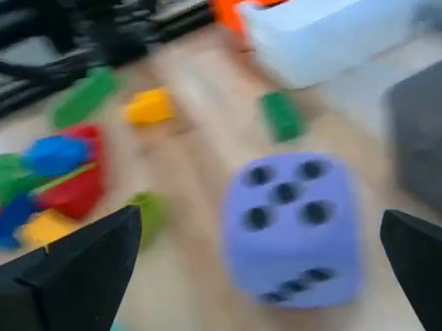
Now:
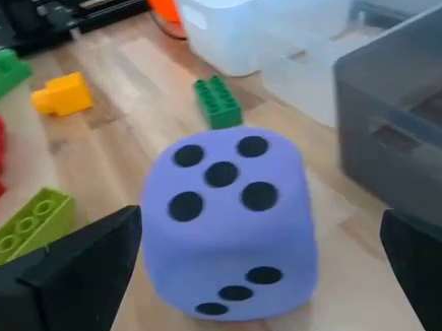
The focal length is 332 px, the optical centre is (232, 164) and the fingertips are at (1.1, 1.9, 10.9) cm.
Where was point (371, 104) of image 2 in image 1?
[416, 135]
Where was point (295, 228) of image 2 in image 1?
[344, 240]
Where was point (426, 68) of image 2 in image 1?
out of view
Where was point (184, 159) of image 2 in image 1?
[253, 179]
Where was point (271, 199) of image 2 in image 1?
[326, 215]
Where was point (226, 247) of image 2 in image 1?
[287, 252]
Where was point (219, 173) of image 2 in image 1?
[283, 192]
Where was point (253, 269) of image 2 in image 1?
[309, 269]
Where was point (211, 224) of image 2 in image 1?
[277, 234]
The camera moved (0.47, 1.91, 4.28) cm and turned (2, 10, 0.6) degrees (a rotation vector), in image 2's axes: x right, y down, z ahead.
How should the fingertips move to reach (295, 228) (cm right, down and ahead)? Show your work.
In image 1: (344, 240)
Lens distortion: small
Without the rotation = (344, 240) rotated by (-2, -10, -0.6) degrees = (284, 248)
Disparity in y = 248 − 228 = 20 px
Pixels from centre = 248 − 164 = 84 px
Depth = (focal length × move down − pixels from centre × move ahead) ÷ disparity = (332 × 1.91 − 84 × 4.28) ÷ 20 = (634.12 − 359.52) ÷ 20 = 274.6 ÷ 20 = 13.7 cm
Right of the camera = (x − centre x) × depth ÷ focal length = (295 − 232) × 13.7 ÷ 332 = 2.6 cm
Down from the camera = (y − centre y) × depth ÷ focal length = (228 − 164) × 13.7 ÷ 332 = 2.6 cm
Offset = (right, down, depth) − fingertips = (2.6, 2.6, 13.7) − (1.1, 1.9, 10.9) = (1.5, 0.7, 2.8) cm
Would closing now pinch that exact spot? no
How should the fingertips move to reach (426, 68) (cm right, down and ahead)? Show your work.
In image 1: out of view, so can't triangulate
Depth by eye ≈ 27.2 cm
Right of the camera ≈ 16.1 cm
Down from the camera ≈ -8.0 cm
Offset = (right, down, depth) − fingertips = (16.1, -8.0, 27.2) − (1.1, 1.9, 10.9) = (15.0, -9.9, 16.3) cm
Would closing now pinch that exact spot? no
